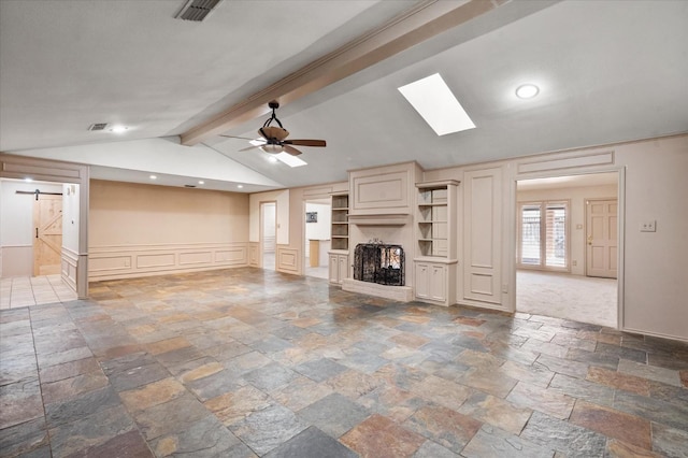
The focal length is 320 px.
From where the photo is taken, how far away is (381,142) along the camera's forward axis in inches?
221

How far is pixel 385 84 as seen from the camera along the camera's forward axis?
4.09 meters

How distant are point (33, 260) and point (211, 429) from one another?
9464 mm

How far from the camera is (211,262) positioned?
1005 centimetres

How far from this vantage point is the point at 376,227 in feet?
22.7

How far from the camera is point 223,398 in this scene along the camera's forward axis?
8.61 feet

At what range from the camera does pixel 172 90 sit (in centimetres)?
359

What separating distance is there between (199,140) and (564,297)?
7.95m

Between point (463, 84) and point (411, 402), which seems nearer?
point (411, 402)

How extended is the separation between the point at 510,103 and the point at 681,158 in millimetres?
2194

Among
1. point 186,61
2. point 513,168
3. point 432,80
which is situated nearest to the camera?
point 186,61

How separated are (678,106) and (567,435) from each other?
148 inches

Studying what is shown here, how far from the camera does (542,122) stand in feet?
13.9

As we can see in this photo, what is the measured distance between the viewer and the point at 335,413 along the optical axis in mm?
2418

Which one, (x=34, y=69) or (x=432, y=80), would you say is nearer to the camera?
(x=34, y=69)

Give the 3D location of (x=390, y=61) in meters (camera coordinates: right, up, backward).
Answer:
(0.50, 1.79, -3.47)

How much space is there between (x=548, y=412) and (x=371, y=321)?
2.53 meters

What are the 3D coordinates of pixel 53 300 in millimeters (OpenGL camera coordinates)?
(-5213, -1282, -5824)

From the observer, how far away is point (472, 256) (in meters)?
5.71

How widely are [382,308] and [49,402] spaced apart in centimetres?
421

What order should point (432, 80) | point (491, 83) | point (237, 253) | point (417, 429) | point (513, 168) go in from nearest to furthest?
point (417, 429), point (491, 83), point (432, 80), point (513, 168), point (237, 253)

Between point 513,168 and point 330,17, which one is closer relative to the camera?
point 330,17

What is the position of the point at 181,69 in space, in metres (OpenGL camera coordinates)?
(-1.50, 1.47, -2.98)
